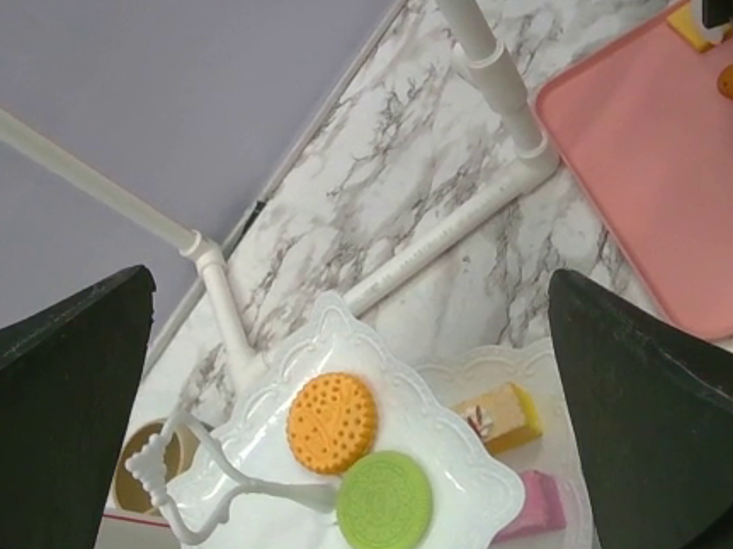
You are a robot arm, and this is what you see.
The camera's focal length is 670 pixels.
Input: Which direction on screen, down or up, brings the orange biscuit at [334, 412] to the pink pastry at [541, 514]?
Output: down
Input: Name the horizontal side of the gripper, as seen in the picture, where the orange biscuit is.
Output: left
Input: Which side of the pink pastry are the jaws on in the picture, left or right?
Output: left
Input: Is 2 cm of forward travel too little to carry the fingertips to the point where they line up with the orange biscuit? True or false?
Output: true
